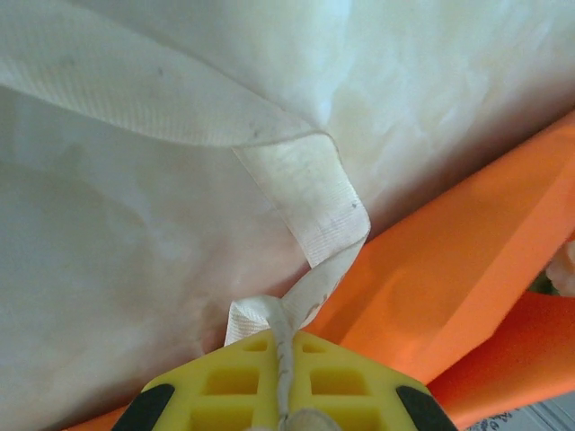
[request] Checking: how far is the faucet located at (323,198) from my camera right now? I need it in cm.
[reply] not in this picture
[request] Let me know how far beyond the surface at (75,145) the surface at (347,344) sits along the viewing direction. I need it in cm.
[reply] 5.3
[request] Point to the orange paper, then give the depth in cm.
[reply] (449,269), 12.0 centimeters
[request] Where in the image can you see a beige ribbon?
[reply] (305,202)
